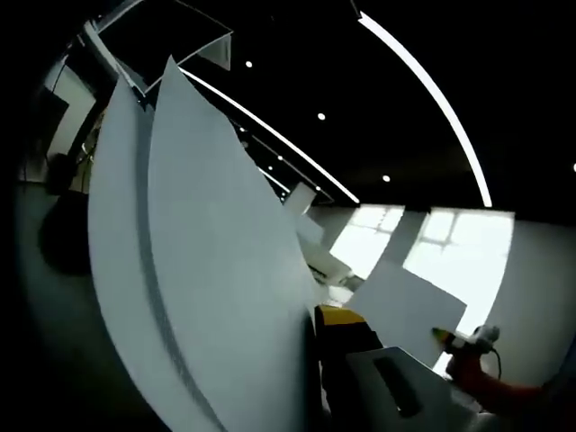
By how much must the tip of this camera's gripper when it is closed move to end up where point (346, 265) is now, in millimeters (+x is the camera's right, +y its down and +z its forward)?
(216, 207, 825)

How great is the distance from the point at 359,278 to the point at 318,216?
4.862 meters

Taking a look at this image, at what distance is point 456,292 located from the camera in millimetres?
1774

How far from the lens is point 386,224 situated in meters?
3.808

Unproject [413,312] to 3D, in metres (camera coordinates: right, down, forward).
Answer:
(0.256, 0.227, 0.352)

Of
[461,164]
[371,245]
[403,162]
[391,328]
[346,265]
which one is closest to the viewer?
[391,328]

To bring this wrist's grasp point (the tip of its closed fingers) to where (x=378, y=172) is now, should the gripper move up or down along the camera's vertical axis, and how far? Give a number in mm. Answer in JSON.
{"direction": "up", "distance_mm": 917}

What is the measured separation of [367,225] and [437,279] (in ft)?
7.586

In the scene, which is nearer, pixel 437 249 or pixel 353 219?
pixel 437 249

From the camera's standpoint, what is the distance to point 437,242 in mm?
2503

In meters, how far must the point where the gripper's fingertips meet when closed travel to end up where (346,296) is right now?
0.904

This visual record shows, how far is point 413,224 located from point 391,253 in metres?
0.688

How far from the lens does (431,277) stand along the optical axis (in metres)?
2.263

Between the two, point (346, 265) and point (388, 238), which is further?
point (388, 238)

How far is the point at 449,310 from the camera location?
317 mm

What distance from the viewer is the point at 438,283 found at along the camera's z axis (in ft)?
6.874

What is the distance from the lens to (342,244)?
4.658 meters

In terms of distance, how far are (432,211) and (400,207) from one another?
0.844m

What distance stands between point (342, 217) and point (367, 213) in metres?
1.000

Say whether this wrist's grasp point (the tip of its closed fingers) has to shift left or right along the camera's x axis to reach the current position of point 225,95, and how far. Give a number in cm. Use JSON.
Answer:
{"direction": "left", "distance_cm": 181.4}

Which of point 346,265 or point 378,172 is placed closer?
point 346,265

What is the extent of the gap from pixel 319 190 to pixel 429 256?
412.8cm

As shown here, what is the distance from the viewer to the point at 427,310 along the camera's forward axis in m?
0.343

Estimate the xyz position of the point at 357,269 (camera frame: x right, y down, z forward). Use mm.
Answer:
(1085, 1094, 3705)

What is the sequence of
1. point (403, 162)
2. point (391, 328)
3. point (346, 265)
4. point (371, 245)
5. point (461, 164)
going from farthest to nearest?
1. point (371, 245)
2. point (403, 162)
3. point (461, 164)
4. point (346, 265)
5. point (391, 328)

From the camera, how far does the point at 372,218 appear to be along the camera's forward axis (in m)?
4.337

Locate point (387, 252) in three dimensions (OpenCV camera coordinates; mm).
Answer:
(1537, 673, 3269)
